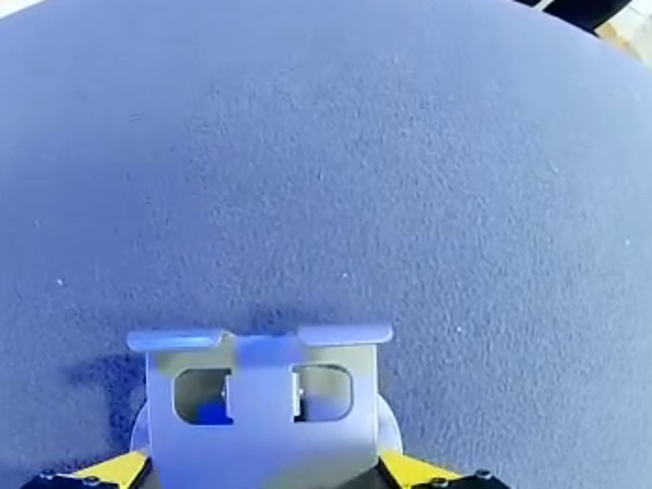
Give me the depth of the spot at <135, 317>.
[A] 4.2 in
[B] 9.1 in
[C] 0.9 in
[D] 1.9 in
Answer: A
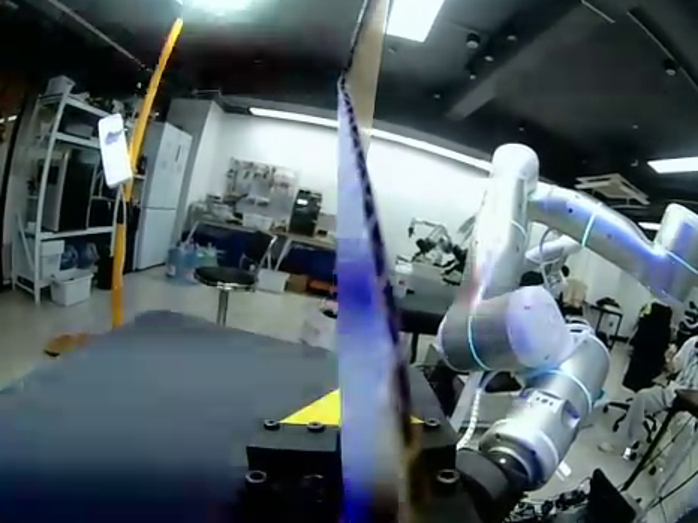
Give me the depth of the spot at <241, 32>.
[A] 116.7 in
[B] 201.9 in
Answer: A
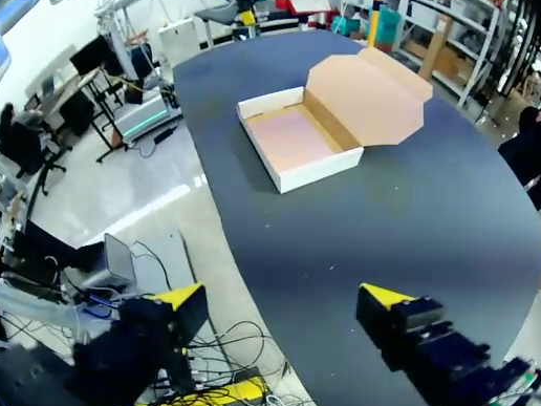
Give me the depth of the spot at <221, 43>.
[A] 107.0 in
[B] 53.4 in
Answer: A
